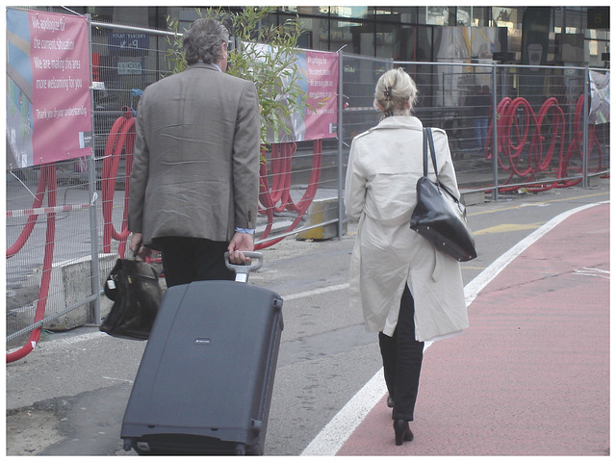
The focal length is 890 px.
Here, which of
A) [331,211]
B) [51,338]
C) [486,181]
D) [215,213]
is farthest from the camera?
[486,181]

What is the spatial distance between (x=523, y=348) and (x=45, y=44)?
3.53 m

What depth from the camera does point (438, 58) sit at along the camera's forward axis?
79.9ft

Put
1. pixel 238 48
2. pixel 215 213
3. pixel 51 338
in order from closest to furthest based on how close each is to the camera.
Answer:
pixel 215 213, pixel 51 338, pixel 238 48

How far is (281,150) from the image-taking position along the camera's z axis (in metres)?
8.90

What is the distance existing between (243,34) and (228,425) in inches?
198

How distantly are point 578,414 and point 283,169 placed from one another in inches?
197

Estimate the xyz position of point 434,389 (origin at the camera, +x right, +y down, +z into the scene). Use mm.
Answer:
(700, 876, 4949)

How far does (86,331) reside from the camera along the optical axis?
6230 millimetres

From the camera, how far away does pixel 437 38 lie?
2438 cm

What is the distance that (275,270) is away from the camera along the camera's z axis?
8.47m

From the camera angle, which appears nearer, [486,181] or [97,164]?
[97,164]

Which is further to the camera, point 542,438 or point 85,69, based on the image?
point 85,69

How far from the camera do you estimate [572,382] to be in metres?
5.01

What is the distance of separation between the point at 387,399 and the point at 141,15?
579 inches

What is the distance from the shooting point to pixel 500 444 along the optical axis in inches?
163

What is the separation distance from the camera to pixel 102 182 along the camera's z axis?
6336 mm

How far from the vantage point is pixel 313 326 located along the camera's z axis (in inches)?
251

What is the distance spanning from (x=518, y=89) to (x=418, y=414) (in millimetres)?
10907

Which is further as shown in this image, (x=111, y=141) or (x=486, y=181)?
(x=486, y=181)

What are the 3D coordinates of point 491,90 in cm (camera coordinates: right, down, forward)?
(281, -215, 1371)

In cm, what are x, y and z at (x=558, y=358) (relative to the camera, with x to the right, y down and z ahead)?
(154, 79, 551)

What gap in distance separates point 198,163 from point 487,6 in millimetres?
23667
